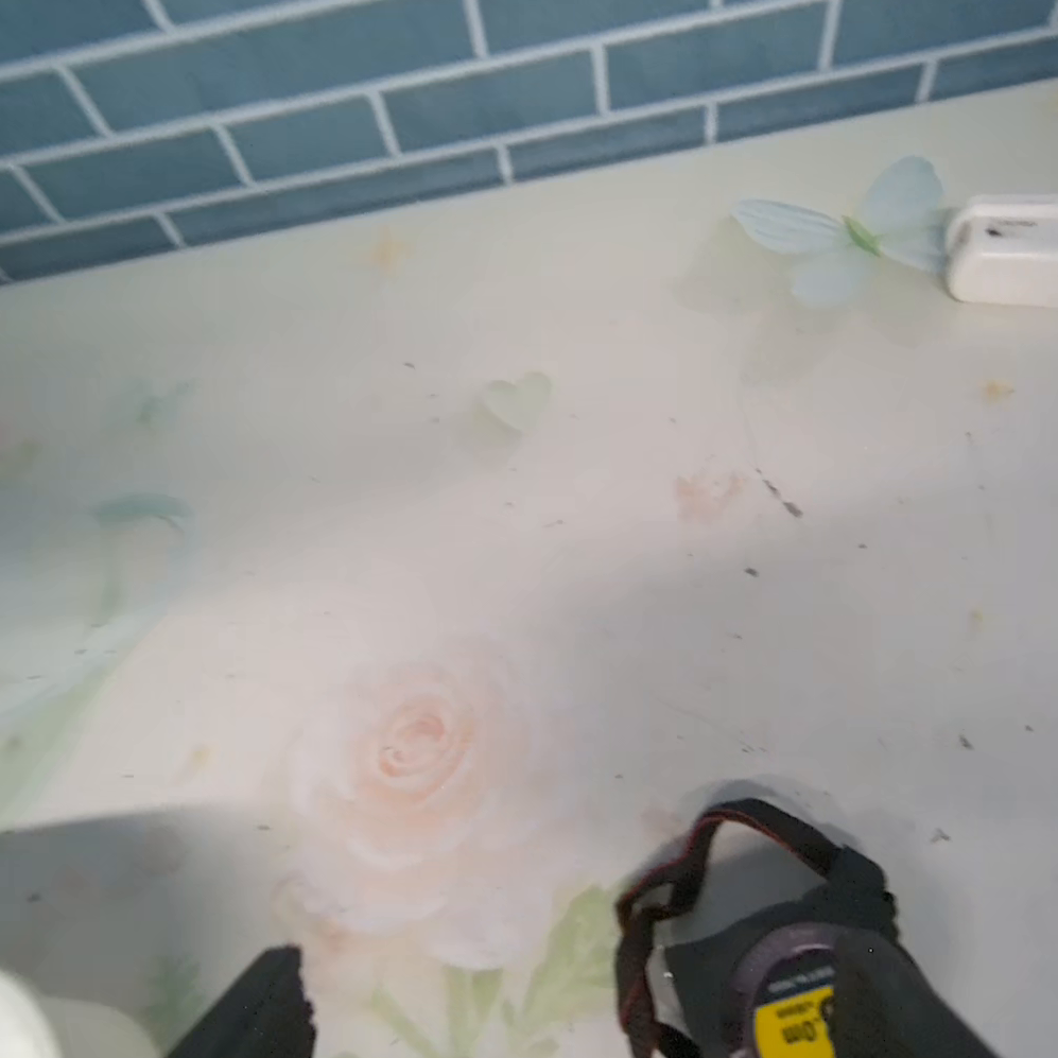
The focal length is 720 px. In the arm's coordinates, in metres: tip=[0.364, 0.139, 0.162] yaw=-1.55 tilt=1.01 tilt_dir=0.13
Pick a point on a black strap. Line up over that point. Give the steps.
Black strap: at (651, 1036)
Going straight down, the gripper lands at: (631, 997)
Error right in the picture: about 0.005 m
Error up in the picture: about -0.008 m
Picture right, in the arm's axes = (cos(yaw), sin(yaw)) = (cos(-1.55), sin(-1.55)) = (0.021, -1.000)
Picture up, in the arm's axes = (-sin(yaw), cos(yaw)) = (1.000, 0.021)
Move = error right * picture right + error up * picture up = 0.005 * (0.021, -1.000) + (-0.008) * (1.000, 0.021) = (-0.008, -0.005) m
Goal = tip + move = (0.364, 0.139) + (-0.008, -0.005) = (0.356, 0.134) m
Length of the move = sqrt((-0.008)^2 + (-0.005)^2) = 0.009 m
Lined up to begin with (within 0.02 m)? 0.009 < 0.02, so yes
